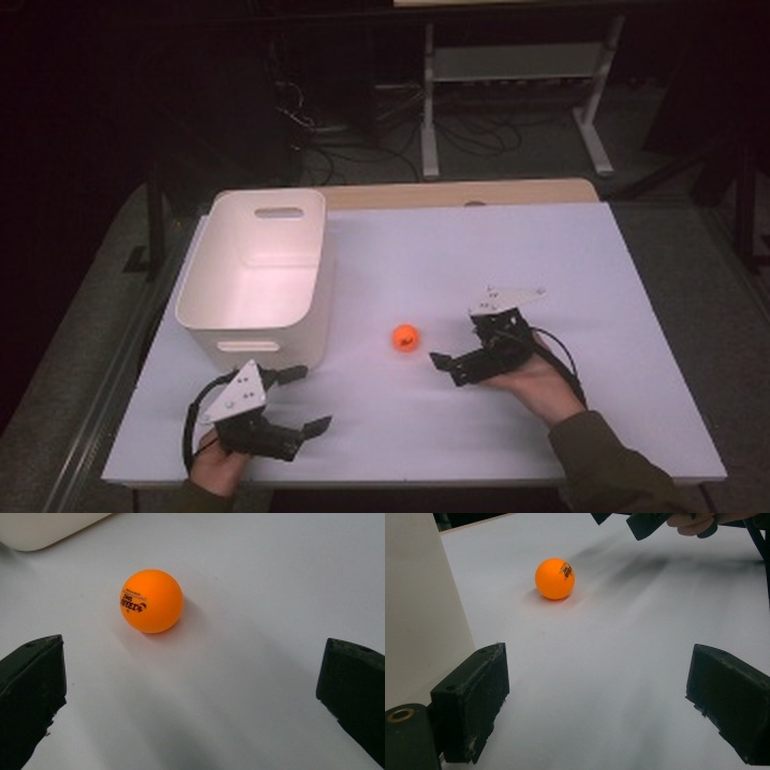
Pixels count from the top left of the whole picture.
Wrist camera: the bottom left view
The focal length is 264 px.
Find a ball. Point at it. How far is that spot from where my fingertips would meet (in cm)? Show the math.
Where the fingertips would meet: at (184, 639), depth: about 11.2 cm
Ball: at (151, 600), depth: about 15.0 cm
Ahead = object depth - fingertip depth = 15.0 - 11.2 = 3.8 cm
Right of the fingertips: about -1.6 cm
Down from the fingertips: about -2.0 cm
Straight-line distance = sqrt(ahead^2 + right^2 + down^2) = sqrt(3.8^2 + (-1.6)^2 + (-2.0)^2) = 4.6 cm
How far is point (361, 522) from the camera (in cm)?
22.1
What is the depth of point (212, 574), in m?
0.205
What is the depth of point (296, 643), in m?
0.163
